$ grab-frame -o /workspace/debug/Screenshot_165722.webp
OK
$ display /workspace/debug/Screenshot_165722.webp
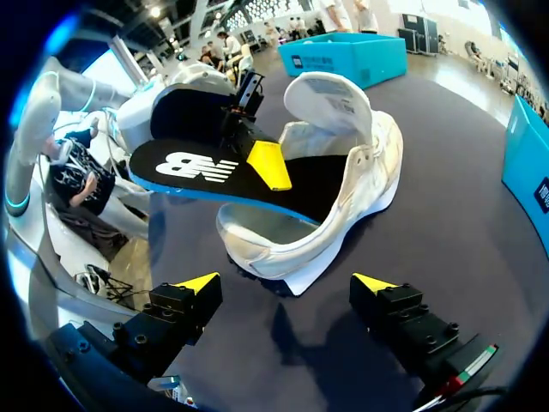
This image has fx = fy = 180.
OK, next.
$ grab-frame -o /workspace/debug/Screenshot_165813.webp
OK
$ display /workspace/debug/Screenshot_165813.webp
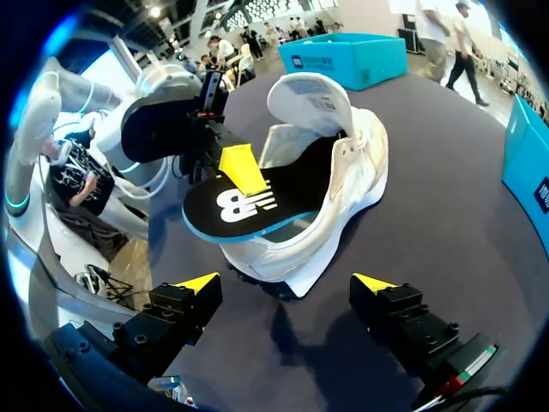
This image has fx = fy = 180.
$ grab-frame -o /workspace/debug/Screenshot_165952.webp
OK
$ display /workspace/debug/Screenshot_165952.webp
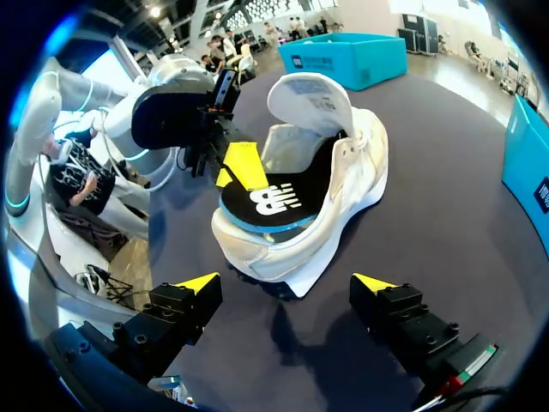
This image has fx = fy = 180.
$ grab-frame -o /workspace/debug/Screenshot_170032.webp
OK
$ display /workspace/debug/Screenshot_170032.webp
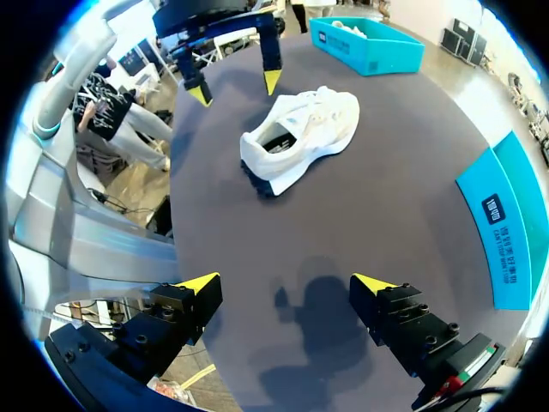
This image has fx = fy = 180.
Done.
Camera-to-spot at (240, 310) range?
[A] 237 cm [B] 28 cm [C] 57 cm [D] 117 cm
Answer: [B] 28 cm
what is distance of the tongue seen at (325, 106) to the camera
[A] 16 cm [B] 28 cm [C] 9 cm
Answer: [B] 28 cm
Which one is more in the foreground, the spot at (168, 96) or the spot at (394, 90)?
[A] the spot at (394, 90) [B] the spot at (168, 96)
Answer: [A] the spot at (394, 90)
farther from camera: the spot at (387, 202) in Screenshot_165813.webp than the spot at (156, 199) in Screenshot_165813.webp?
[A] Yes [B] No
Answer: [B] No
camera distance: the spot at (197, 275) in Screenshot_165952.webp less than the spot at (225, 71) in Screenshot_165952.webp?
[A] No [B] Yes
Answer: [A] No
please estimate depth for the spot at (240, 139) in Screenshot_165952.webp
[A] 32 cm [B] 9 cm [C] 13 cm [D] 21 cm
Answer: [C] 13 cm
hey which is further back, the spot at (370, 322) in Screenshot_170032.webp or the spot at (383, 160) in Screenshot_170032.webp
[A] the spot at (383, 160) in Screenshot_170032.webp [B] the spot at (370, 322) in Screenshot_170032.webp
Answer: [A] the spot at (383, 160) in Screenshot_170032.webp
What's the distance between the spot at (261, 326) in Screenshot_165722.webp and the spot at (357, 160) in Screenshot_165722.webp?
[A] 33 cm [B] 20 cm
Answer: [B] 20 cm
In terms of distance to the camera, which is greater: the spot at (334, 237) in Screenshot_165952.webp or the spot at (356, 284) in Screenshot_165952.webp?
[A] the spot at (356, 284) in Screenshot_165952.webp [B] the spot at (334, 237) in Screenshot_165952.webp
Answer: [B] the spot at (334, 237) in Screenshot_165952.webp
